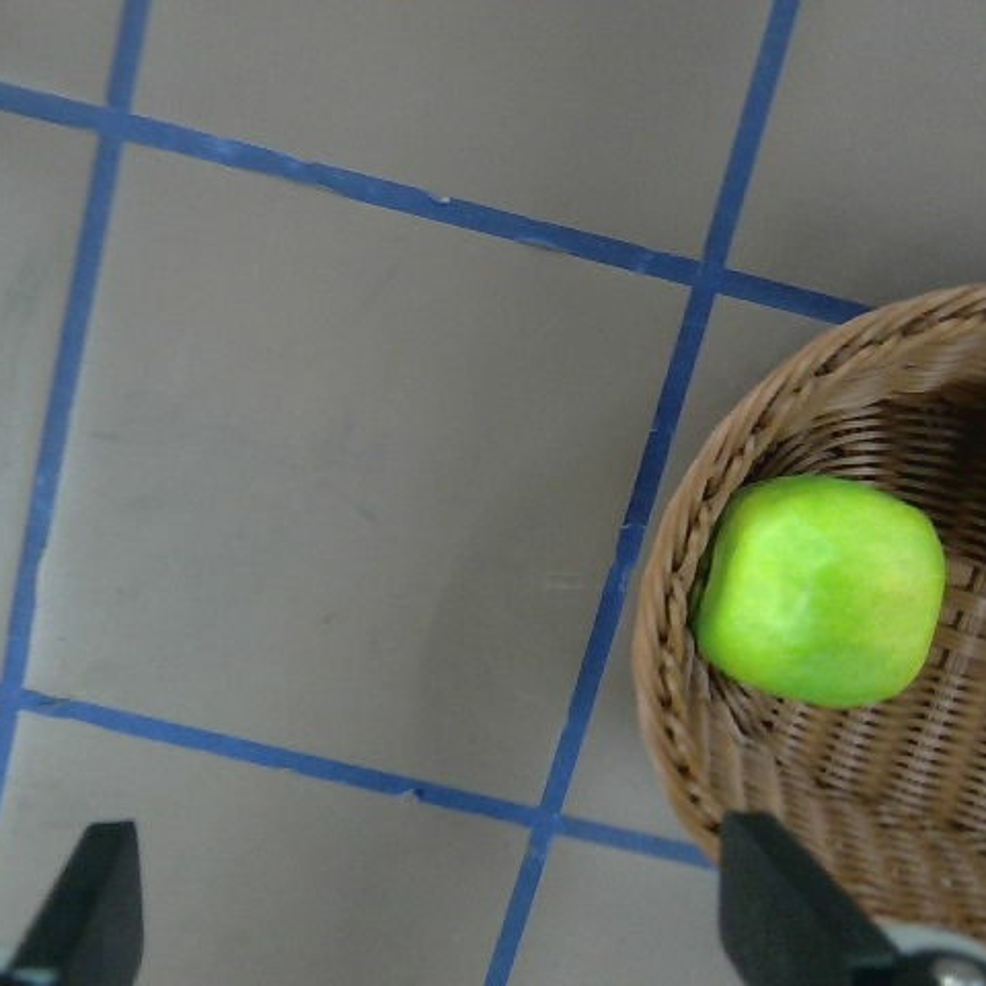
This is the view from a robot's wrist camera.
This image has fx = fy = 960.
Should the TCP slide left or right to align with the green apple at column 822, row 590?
Right.
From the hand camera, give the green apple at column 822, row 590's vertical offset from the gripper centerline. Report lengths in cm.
Up by 0.7 cm.
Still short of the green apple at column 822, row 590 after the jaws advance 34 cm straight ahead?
No.
